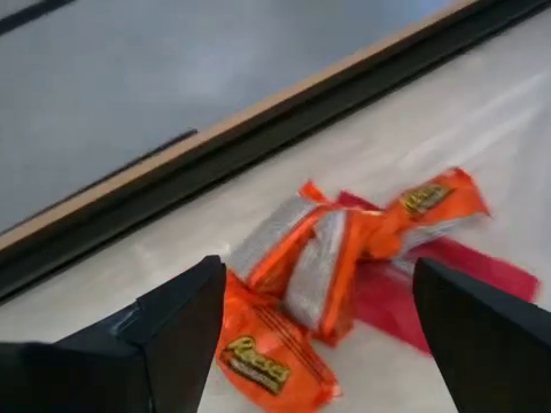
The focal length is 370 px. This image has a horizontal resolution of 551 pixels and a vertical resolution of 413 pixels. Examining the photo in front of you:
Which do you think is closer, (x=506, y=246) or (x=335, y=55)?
(x=506, y=246)

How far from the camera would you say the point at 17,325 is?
190 millimetres

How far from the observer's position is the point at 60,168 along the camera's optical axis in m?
0.212

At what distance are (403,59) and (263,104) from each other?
0.089 m

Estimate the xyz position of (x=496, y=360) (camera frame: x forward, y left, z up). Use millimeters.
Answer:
(69, -41, -29)

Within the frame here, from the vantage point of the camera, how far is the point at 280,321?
174mm

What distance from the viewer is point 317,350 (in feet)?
0.606

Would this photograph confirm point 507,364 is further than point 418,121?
No

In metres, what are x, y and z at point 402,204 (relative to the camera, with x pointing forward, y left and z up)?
(0.176, -0.060, 0.001)

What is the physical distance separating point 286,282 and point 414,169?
10.0cm

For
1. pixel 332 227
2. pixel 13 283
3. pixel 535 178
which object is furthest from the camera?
pixel 535 178

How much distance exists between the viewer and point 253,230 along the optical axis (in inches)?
8.01

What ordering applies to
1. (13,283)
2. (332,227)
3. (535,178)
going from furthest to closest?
(535,178)
(13,283)
(332,227)

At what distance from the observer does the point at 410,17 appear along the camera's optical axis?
23.8 cm

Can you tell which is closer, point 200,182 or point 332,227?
point 332,227

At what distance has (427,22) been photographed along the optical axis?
22.4 cm

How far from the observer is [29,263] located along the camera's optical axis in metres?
0.189

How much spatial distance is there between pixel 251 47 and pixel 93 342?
0.214 m

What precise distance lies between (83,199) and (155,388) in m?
0.159

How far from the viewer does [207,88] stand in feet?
0.745

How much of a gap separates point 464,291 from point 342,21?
21.1 centimetres

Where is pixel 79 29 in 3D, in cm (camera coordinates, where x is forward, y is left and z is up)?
(24.7, 13.1, 11.9)
